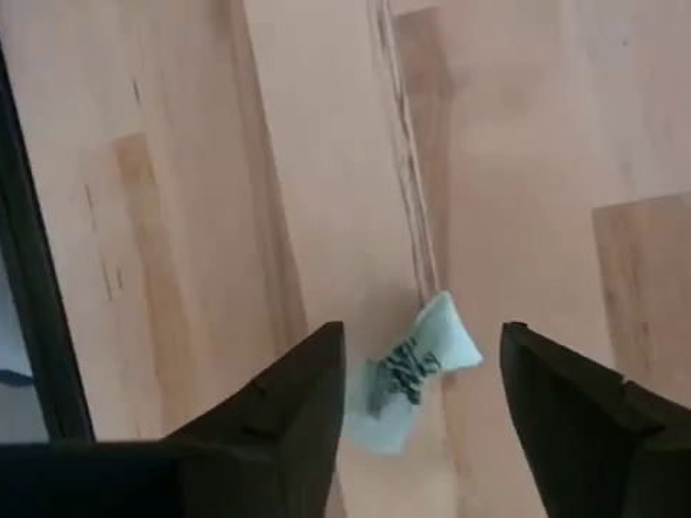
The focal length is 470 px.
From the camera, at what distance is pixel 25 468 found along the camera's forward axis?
0.122 feet

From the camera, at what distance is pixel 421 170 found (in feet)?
0.421

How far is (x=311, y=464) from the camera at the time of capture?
0.075 metres

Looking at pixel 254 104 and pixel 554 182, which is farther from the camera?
pixel 254 104

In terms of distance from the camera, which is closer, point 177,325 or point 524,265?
point 524,265

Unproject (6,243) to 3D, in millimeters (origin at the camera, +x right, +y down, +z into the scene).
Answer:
(-121, -5, 177)

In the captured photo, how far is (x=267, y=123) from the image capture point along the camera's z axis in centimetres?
14.2

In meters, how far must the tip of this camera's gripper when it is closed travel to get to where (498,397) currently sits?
0.037

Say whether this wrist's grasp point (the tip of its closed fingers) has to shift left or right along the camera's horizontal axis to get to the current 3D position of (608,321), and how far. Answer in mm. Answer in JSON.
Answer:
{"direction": "right", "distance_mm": 49}

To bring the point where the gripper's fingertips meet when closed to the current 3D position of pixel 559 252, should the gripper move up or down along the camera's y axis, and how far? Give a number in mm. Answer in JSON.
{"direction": "up", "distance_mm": 21}

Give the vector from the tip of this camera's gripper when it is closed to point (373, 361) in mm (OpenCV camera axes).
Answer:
(-12, 12, 31)

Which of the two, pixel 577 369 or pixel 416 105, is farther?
pixel 416 105

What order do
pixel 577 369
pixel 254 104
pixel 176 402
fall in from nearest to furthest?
1. pixel 577 369
2. pixel 254 104
3. pixel 176 402

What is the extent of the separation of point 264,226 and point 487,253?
67mm

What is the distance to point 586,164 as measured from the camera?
11.4cm

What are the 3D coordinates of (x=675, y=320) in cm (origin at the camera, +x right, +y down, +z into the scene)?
(8.4, 1.6, 11.1)

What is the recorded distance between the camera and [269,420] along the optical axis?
6.4cm

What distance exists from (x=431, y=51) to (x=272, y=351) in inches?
3.95

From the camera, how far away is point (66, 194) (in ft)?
0.554

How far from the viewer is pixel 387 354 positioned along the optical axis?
135 millimetres

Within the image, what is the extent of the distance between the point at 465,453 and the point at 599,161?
0.292 feet

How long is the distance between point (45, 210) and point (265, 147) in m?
0.088

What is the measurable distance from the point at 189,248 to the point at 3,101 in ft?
0.279

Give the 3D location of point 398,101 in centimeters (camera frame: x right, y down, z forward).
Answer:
(1.5, -4.4, 12.8)

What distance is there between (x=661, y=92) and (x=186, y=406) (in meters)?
0.169

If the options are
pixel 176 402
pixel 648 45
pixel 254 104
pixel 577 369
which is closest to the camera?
pixel 577 369

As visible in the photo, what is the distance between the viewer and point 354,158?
13.4cm
